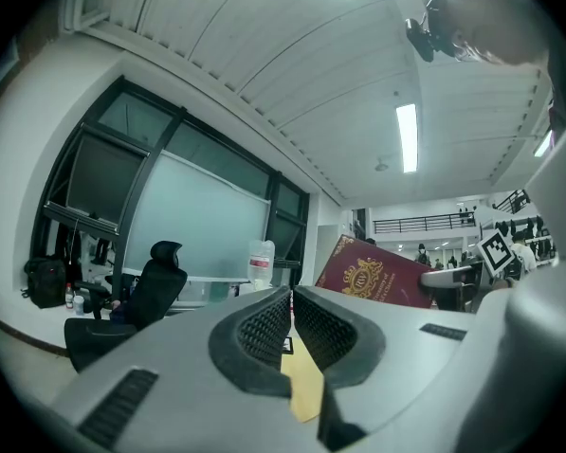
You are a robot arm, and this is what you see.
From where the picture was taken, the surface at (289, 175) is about 2.42 m away.
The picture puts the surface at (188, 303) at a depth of 1.41 m.
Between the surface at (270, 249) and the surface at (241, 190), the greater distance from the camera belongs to the surface at (241, 190).
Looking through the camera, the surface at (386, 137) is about 1.50 m away.
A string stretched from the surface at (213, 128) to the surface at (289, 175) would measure 1.40 m.
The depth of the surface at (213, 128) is 1.49 m.
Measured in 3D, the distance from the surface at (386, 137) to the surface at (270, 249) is 2.11 m.
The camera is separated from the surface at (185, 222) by 1.35 m.
